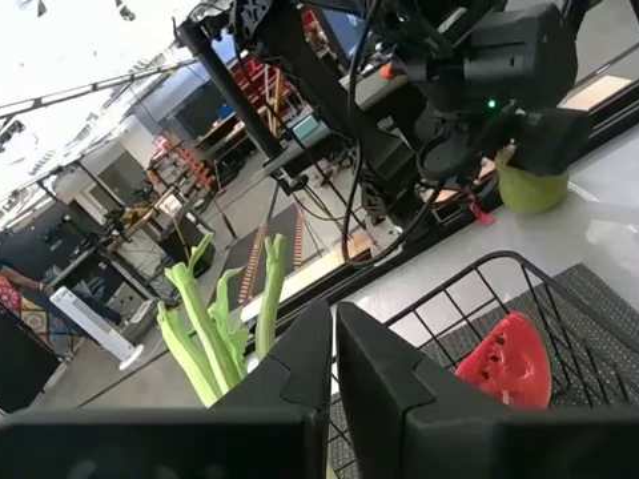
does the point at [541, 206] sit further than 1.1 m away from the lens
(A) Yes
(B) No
(B) No
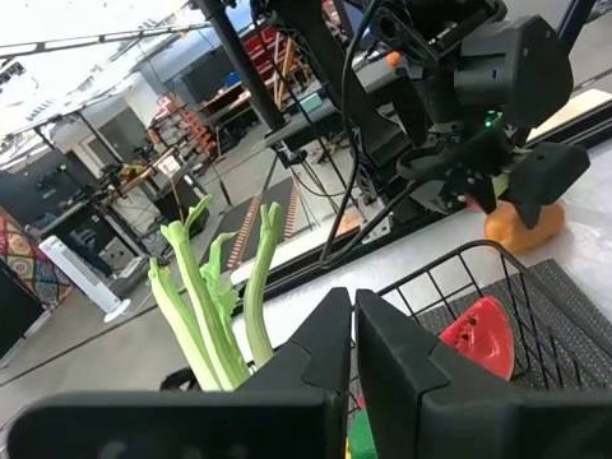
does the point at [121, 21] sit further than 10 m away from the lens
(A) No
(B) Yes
(A) No
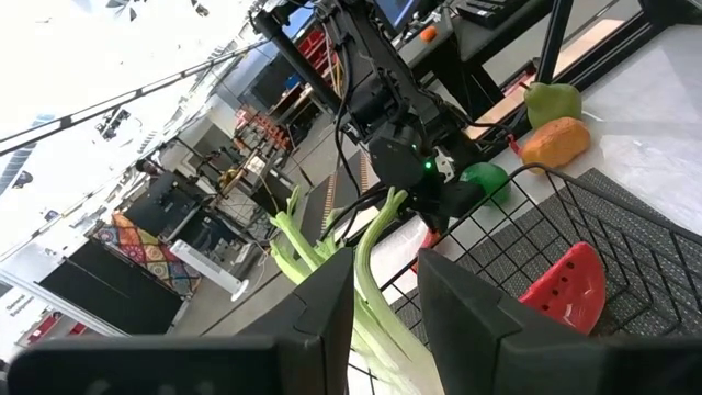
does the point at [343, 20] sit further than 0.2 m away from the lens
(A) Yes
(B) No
(A) Yes
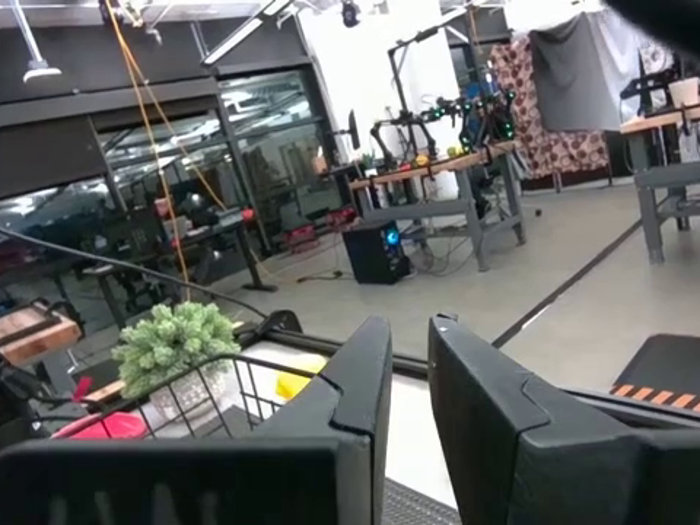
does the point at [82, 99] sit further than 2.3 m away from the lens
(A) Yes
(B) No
(A) Yes
